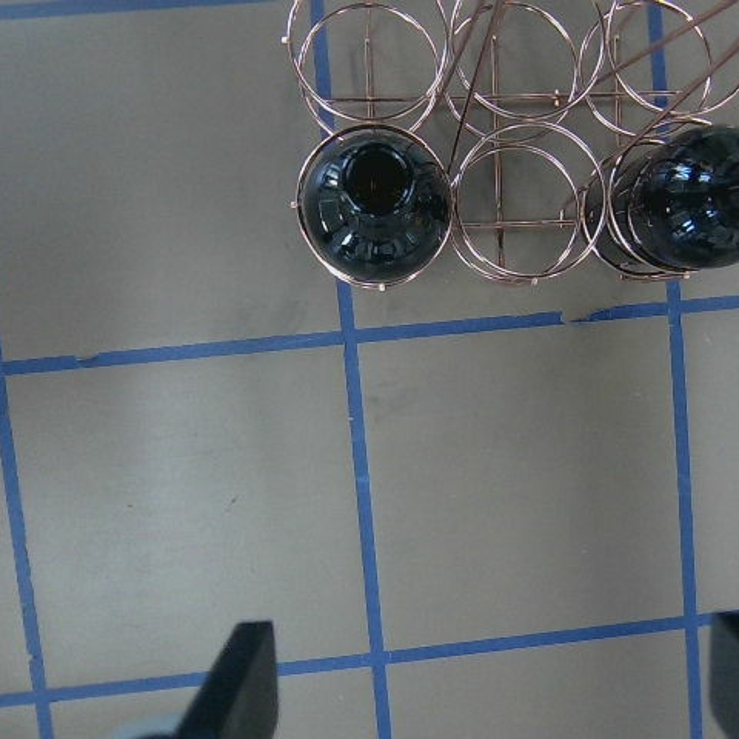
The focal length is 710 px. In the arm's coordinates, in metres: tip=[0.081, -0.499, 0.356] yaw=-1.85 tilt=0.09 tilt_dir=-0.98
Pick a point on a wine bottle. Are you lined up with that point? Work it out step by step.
Wine bottle: at (710, 193)
Where the gripper would land: (425, 437)
Gap right in the image ≈ 0.128 m
Gap up in the image ≈ 0.134 m
Image right, in the arm's axes = (cos(yaw), sin(yaw)) = (cos(-1.85), sin(-1.85)) = (-0.276, -0.961)
Image up, in the arm's axes = (-sin(yaw), cos(yaw)) = (0.961, -0.276)
Move = gap right × image right + gap up × image up = 0.128 × (-0.276, -0.961) + 0.134 × (0.961, -0.276) = (0.093, -0.160) m
Target = tip + move = (0.081, -0.499) + (0.093, -0.160) = (0.174, -0.659) m
Length of the move = √(0.093² + (-0.160)²) = 0.185 m
Lined up (within 0.02 m)? 0.185 ≥ 0.02, so no
